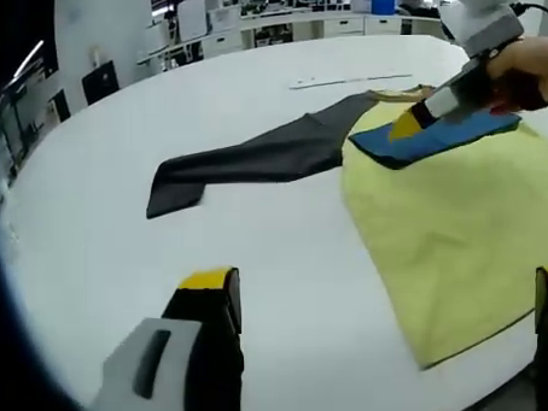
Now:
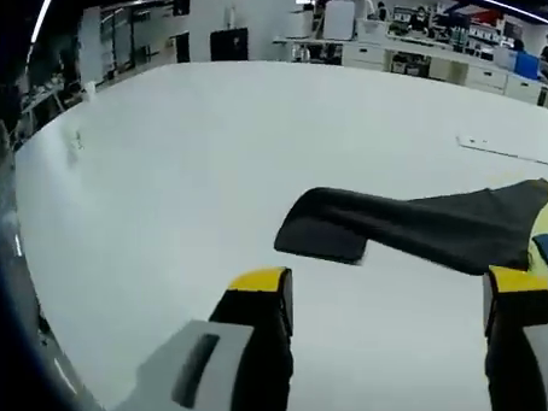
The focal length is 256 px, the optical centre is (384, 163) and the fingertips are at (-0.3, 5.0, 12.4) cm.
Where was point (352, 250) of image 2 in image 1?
[193, 196]
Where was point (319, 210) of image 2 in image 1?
[168, 177]
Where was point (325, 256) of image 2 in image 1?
[176, 207]
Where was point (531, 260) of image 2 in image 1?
[344, 154]
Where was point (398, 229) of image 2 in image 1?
[225, 168]
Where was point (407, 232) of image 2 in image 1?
[232, 167]
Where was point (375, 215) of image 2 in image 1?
[207, 164]
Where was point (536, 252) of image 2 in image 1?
[352, 147]
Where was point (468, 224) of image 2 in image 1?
[285, 146]
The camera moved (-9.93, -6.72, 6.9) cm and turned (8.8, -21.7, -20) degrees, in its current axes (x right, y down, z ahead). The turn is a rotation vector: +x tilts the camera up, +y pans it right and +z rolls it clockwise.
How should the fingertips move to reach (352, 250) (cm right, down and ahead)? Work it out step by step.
Same point in image 1: (193, 196)
Lens distortion: too large to triangulate
Estimated depth ≈ 23.6 cm
Right of the camera ≈ -3.2 cm
Down from the camera ≈ 8.5 cm
Offset = (right, down, depth) − fingertips = (-3.2, 8.5, 23.6) − (-0.3, 5.0, 12.4) = (-2.9, 3.5, 11.2) cm
Is that point where the fingertips would close? no
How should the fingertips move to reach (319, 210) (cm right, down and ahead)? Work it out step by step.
Same point in image 1: (168, 177)
Lens distortion: too large to triangulate
Estimated depth ≈ 26.3 cm
Right of the camera ≈ -7.0 cm
Down from the camera ≈ 5.0 cm
Offset = (right, down, depth) − fingertips = (-7.0, 5.0, 26.3) − (-0.3, 5.0, 12.4) = (-6.7, 0.0, 13.9) cm
Is that point where the fingertips would close? no
